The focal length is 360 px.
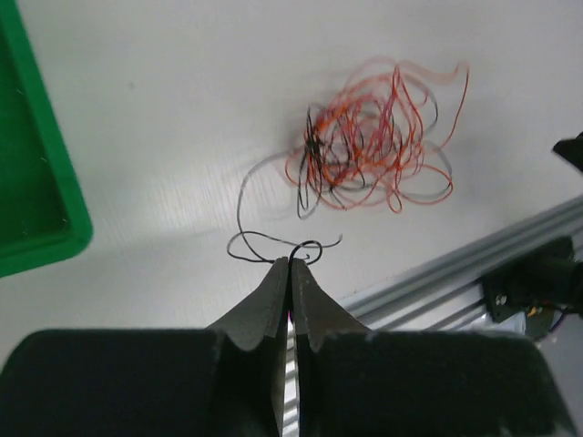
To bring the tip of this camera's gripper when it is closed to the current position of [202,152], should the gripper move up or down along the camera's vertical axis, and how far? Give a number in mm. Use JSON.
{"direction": "up", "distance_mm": 81}

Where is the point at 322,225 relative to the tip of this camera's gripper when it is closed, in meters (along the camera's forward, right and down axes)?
(0.222, 0.031, -0.016)

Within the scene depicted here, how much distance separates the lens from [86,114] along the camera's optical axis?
280mm

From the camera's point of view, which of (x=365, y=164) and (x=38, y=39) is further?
(x=365, y=164)

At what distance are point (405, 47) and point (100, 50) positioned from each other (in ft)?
1.043

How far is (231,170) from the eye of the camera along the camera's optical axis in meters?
0.330

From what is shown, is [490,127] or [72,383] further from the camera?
[490,127]

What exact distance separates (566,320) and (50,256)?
2.259 ft

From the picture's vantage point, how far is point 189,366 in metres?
0.032

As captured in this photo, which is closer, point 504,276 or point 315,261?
point 315,261

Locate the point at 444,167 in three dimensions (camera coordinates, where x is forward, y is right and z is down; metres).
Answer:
(0.442, 0.188, -0.070)

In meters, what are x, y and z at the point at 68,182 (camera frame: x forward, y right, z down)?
(0.225, -0.143, -0.027)

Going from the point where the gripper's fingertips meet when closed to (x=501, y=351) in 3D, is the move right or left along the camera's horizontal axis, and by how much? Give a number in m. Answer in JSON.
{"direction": "right", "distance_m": 0.021}

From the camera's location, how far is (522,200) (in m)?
0.509

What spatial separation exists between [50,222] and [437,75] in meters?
0.434

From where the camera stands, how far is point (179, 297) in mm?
315

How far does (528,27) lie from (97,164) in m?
0.585

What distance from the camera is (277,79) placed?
34.5cm

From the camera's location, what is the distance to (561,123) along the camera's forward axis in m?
0.542

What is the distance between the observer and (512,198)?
499mm

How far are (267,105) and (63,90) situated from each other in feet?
0.551

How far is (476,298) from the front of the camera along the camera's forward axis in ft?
1.565

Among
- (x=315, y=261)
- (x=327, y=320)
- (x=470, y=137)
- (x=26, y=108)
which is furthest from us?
(x=470, y=137)

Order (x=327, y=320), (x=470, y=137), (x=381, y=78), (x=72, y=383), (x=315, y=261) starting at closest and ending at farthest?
(x=72, y=383), (x=327, y=320), (x=315, y=261), (x=381, y=78), (x=470, y=137)

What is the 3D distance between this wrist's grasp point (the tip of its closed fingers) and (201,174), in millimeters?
197

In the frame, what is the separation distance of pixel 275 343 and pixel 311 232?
304mm

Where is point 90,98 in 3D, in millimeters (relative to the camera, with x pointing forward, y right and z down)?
(281, -161, -100)
